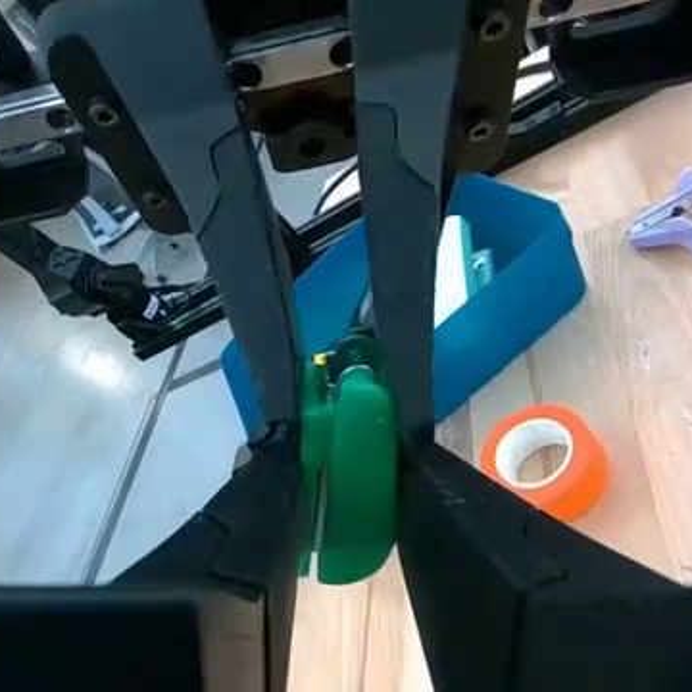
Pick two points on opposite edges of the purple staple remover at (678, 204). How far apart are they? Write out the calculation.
Actual size: about 4.8 cm
Opposite edges: (670, 244), (687, 169)
Apparent size = sqrt((687 - 670)^2 + (244 - 169)^2) = 77 px
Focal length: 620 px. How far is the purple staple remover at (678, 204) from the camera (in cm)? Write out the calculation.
Depth = focal length * actual size / apparent size = 620 * 4.8 / 77 = 38.6 cm
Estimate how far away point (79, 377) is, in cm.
346.5
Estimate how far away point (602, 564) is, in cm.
6.1
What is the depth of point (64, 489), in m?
2.74
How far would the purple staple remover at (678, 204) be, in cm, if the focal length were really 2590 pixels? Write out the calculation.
Depth = focal length * actual size / apparent size = 2590 * 4.8 / 77 = 161.5 cm
